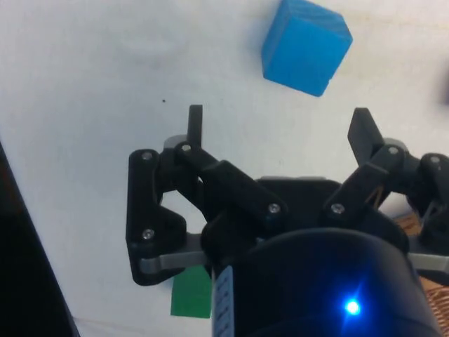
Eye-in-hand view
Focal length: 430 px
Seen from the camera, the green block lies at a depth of 511 mm.
